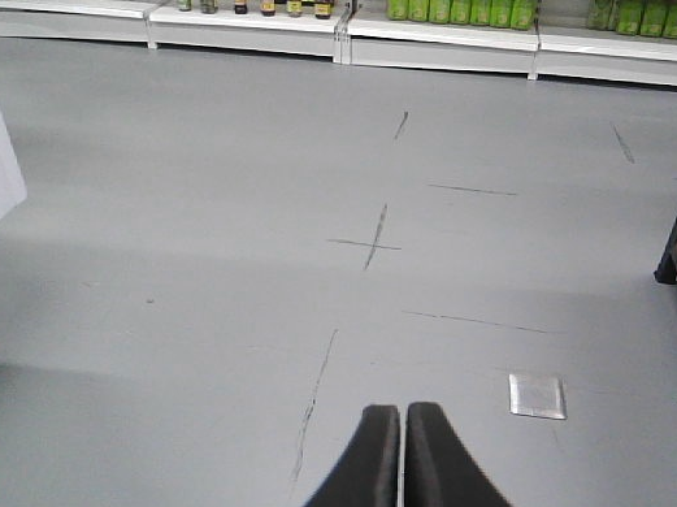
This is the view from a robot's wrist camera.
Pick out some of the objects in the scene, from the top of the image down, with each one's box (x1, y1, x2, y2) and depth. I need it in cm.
- white store shelf: [148, 0, 348, 57], 311.6 cm
- white store shelf: [347, 4, 539, 77], 309.8 cm

